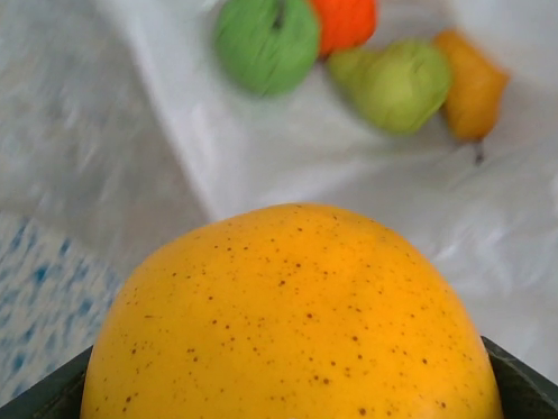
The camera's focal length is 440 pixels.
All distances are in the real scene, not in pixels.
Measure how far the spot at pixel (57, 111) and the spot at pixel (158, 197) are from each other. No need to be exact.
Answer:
84 mm
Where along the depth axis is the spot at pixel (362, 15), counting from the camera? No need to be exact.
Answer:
310 mm
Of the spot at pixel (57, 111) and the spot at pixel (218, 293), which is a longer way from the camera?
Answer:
the spot at pixel (57, 111)
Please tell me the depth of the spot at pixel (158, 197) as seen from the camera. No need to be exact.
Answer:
272 mm
